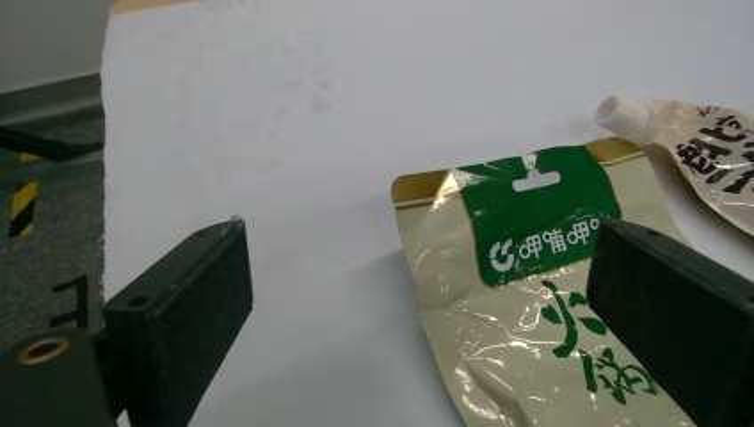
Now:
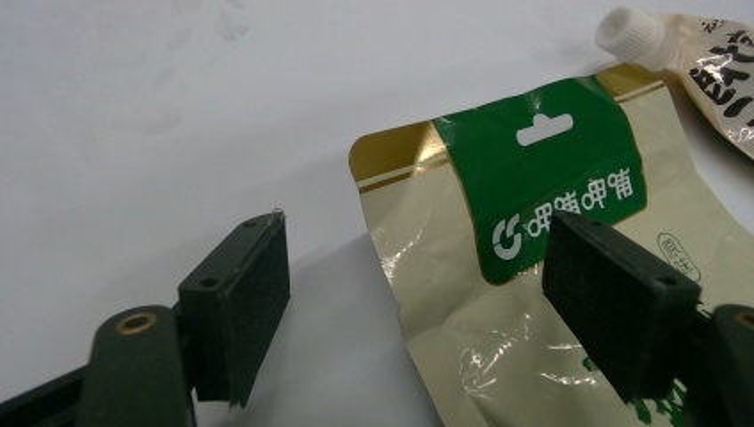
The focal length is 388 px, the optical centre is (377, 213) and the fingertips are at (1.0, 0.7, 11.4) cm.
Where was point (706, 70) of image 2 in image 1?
[693, 145]
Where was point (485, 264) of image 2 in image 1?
[483, 272]
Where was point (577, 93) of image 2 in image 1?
[565, 157]
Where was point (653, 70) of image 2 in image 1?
[641, 143]
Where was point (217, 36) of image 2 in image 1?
[310, 108]
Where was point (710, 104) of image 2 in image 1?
[690, 172]
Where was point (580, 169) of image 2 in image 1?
[566, 213]
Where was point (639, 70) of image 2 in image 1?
[624, 143]
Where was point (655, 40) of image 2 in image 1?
[640, 121]
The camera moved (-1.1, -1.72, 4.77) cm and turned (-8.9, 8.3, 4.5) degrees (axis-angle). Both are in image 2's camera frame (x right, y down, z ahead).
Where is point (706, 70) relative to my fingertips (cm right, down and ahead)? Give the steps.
Same point in image 1: (693, 145)
Lens distortion: small
Corrected for the turn = (693, 145) rotated by (8.9, -8.3, -4.5) degrees = (612, 69)
Disparity in x = 612 - 706 = -94 px
Pixels from centre = 612 - 377 = 235 px
Depth = (focal length * move right - pixels from centre * move ahead) / disparity = (388 * (-1.1) - 235 * 4.77) / (-94) = (-426.8 - 1120.95) / (-94) = -1547.75 / (-94) = 16.5 cm
Right of the camera ~ 14.2 cm
Down from the camera ~ -6.2 cm
Offset = (right, down, depth) - fingertips = (14.2, -6.2, 16.5) - (1.0, 0.7, 11.4) = (13.2, -6.9, 5.1) cm
Would the fingertips close on that exact spot? no
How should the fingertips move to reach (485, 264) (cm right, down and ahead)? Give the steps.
Same point in image 1: (483, 272)
Lens distortion: small
Corrected for the turn = (483, 272) rotated by (8.9, -8.3, -4.5) degrees = (426, 204)
Disparity in y = 204 - 264 = -60 px
Pixels from centre = 204 - 213 = -9 px
Depth = (focal length * move down - pixels from centre * move ahead) / disparity = (388 * (-1.72) - (-9) * 4.77) / (-60) = (-667.36 - (-42.93)) / (-60) = -624.43 / (-60) = 10.4 cm
Right of the camera = (x - centre x) * depth / focal length = (485 - 377) * 10.4 / 388 = 2.9 cm
Down from the camera = (y - centre y) * depth / focal length = (264 - 213) * 10.4 / 388 = 1.4 cm
Offset = (right, down, depth) - fingertips = (2.9, 1.4, 10.4) - (1.0, 0.7, 11.4) = (1.9, 0.7, -1.0) cm
Would the fingertips close on that exact spot? yes
